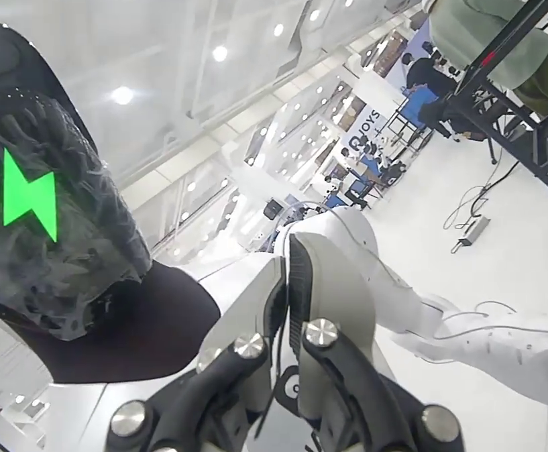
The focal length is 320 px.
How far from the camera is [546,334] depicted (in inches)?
14.69

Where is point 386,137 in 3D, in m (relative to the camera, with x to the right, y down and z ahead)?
(1.986, -1.484, 5.645)

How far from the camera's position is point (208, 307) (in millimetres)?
294

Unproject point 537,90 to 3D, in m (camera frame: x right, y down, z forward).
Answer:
(1.427, -0.728, 1.734)

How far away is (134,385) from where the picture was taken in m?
0.24

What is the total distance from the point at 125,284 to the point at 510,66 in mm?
2088

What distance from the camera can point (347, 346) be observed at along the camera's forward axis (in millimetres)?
80

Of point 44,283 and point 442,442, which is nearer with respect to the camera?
point 442,442

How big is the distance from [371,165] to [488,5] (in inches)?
162.26

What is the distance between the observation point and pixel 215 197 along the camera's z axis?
6.06 metres

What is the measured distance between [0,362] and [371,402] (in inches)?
230.27

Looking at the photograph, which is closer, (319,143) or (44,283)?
(44,283)

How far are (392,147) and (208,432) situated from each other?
6.04 m

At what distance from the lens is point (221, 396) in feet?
0.24

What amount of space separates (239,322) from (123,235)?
0.21m

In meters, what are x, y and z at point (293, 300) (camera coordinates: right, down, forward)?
(0.008, 0.027, 0.112)

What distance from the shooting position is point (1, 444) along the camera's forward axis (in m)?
3.94

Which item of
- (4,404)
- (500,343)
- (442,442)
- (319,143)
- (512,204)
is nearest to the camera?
(442,442)

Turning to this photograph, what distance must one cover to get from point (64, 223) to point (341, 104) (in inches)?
268.06

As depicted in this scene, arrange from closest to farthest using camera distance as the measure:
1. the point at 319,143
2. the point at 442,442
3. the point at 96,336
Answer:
1. the point at 442,442
2. the point at 96,336
3. the point at 319,143

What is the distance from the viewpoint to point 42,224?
0.729 feet

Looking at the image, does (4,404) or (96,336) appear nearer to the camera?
(96,336)

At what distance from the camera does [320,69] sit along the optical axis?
6.31 meters
